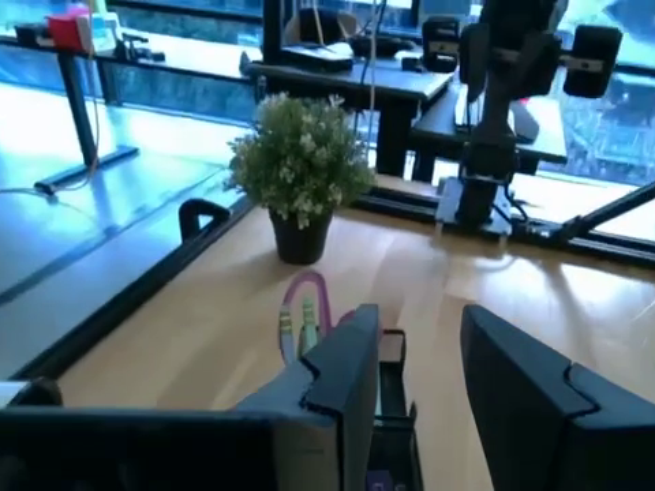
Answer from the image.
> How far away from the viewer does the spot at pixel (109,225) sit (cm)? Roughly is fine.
236 centimetres
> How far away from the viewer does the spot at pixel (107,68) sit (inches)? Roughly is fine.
145 inches
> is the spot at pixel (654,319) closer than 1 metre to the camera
Yep
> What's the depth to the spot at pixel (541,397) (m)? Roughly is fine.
0.06 metres
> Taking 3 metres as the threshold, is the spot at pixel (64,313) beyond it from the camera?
Nope
